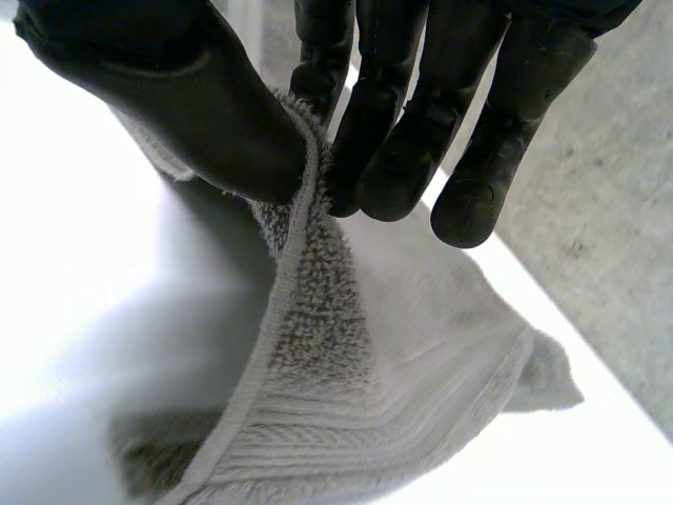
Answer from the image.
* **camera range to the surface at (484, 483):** 9.7 in
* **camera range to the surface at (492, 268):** 21.4 in
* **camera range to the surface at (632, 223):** 21.3 in
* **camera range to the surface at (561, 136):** 23.2 in
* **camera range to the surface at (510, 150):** 4.4 in
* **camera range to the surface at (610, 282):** 22.0 in
